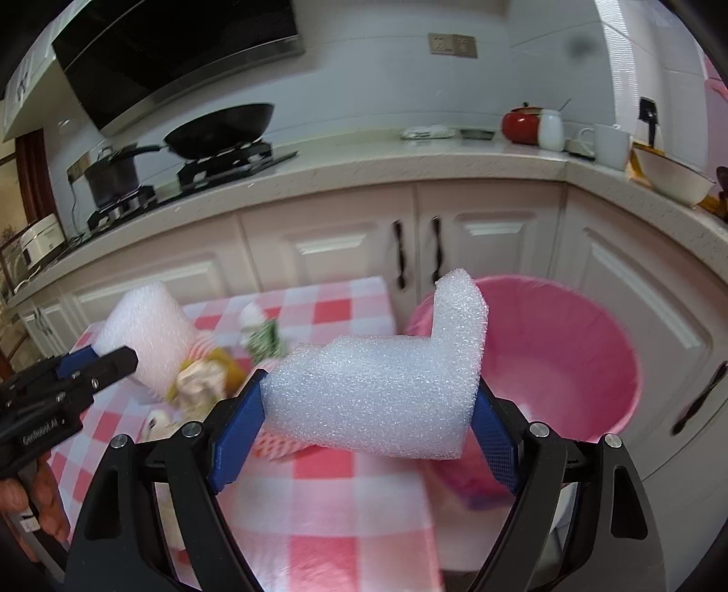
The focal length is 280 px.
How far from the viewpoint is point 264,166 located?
496mm

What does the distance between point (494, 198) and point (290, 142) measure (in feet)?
2.429

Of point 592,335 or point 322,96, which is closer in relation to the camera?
point 592,335

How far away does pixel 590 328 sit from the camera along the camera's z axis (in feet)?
0.824

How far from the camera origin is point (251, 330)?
0.314 metres

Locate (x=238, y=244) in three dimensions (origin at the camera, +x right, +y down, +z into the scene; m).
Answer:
(-0.222, -0.098, 0.448)

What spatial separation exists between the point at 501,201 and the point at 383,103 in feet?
2.063

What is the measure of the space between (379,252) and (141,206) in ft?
1.844

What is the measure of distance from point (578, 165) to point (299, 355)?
1.592 feet

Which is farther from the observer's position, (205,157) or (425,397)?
(205,157)

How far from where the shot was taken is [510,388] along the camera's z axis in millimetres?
320

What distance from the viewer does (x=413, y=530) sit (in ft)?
0.535

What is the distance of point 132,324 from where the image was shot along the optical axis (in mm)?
141

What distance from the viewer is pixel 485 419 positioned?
8.7cm

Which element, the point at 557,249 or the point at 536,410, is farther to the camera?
the point at 557,249

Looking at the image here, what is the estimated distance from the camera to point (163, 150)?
789mm

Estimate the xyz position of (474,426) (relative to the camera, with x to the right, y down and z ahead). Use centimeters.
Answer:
(4.2, 4.9, 9.6)

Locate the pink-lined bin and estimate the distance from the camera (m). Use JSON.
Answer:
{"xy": [569, 346], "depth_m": 0.286}
